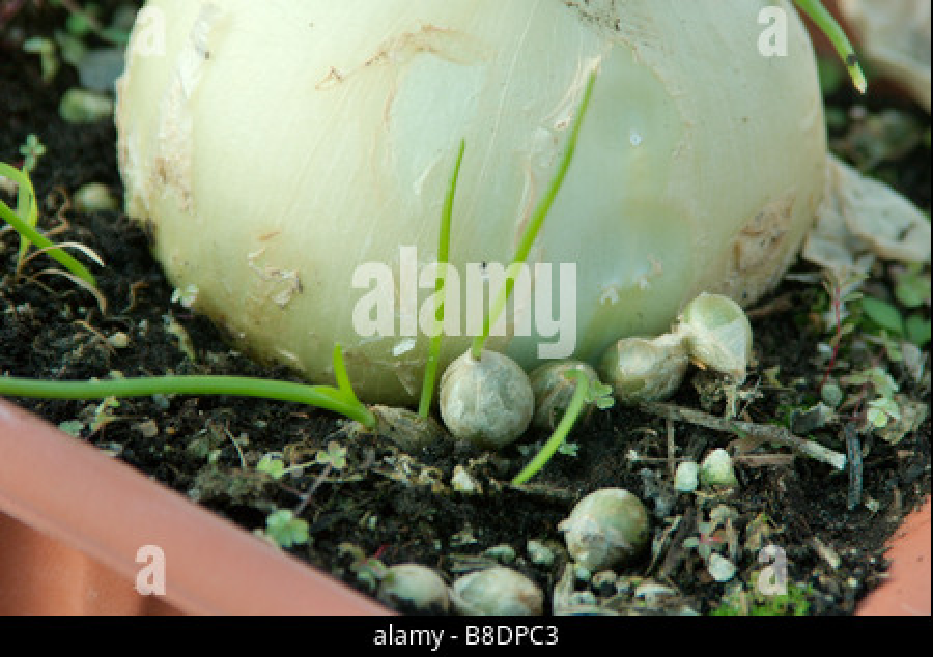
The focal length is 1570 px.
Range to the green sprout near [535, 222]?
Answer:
It's roughly 20.4 cm from the lens.
